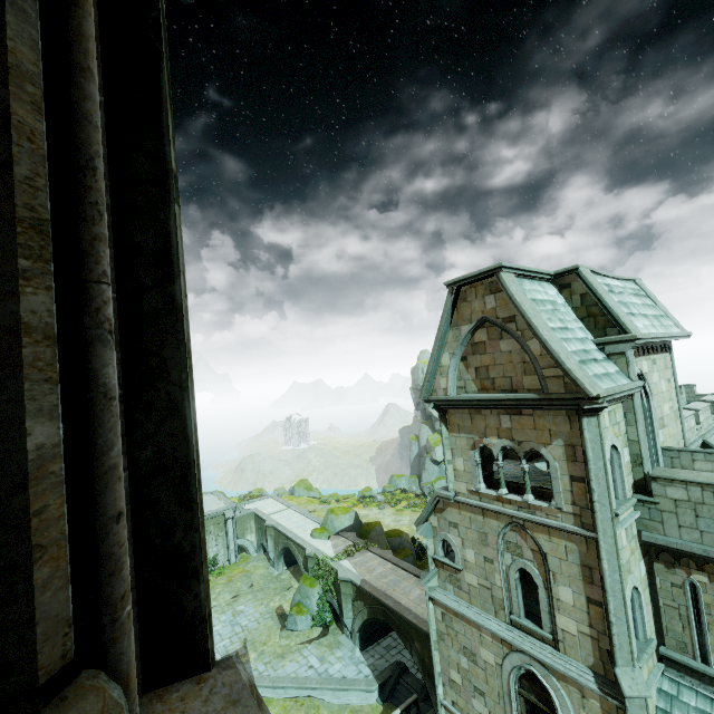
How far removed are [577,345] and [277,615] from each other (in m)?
32.0

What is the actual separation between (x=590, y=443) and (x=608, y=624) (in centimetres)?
524

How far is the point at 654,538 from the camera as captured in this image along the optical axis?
445 inches

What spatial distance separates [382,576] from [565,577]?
17.5 meters

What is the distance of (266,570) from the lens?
37.5 m

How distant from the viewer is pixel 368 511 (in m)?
50.8

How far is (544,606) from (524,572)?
5.52 m

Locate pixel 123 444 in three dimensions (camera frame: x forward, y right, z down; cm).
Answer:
(97, -63, 24)

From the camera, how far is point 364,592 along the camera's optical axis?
2448 cm

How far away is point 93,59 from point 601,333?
15.1 meters

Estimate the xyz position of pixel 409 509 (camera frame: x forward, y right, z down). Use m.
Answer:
(50.12, 7.44, 21.38)

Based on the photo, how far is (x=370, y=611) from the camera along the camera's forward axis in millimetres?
23703

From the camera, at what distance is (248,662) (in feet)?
83.0

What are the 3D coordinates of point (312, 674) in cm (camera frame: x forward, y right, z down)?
(2367, -292, 2105)

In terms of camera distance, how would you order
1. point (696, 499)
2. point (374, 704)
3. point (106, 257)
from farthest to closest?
1. point (374, 704)
2. point (696, 499)
3. point (106, 257)

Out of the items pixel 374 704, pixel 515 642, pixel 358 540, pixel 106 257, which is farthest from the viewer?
pixel 358 540

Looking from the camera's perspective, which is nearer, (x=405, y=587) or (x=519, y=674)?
(x=519, y=674)

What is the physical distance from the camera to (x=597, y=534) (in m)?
10.4

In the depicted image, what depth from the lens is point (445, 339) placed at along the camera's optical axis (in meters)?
14.3

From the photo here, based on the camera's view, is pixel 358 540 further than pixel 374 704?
Yes

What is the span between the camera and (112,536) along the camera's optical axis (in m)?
0.85

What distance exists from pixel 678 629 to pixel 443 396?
10066 mm

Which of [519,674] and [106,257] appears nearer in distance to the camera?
[106,257]
